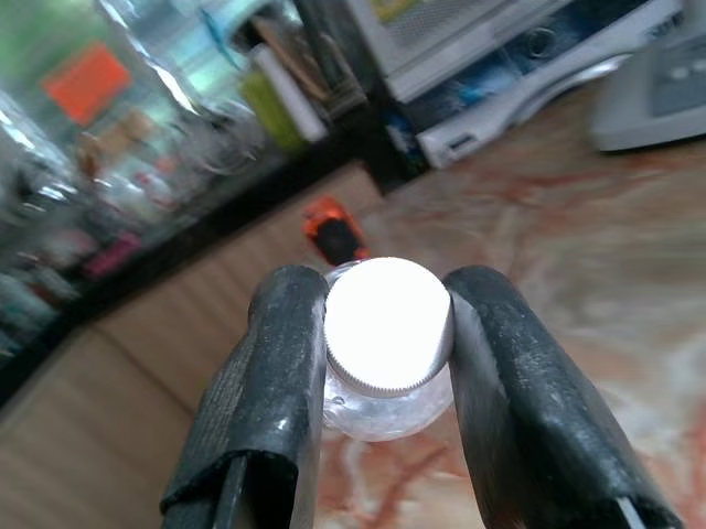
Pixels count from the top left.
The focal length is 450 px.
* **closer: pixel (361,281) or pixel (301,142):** pixel (361,281)
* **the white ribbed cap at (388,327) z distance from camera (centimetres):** 9
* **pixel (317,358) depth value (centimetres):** 7
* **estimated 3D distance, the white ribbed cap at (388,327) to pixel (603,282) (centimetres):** 33
